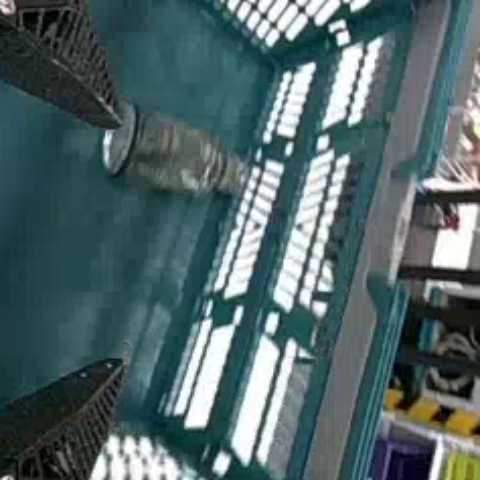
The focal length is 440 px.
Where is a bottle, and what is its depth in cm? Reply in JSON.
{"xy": [177, 156], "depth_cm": 40.2}
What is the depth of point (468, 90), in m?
2.42
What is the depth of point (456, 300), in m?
2.08
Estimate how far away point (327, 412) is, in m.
0.30
